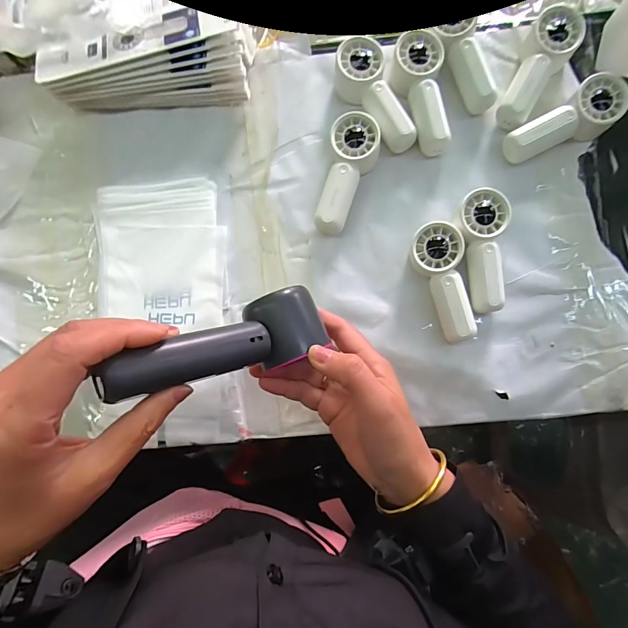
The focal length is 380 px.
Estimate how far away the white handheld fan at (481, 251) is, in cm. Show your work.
Opposite edges: (484, 187), (484, 314)
Real size ≈ 12.0 cm
Size in pixels = 314 − 187 = 127 px
Distance = focal length × real size / size in pixels = 380 × 12.0 / 127 = 35.9 cm
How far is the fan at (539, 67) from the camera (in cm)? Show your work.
Opposite edges: (577, 9), (497, 124)
Real size ≈ 13.7 cm
Size in pixels = √((577 − 497)² + (124 − 9)²) = 140 px
Distance = focal length × real size / size in pixels = 380 × 13.7 / 140 = 37.2 cm
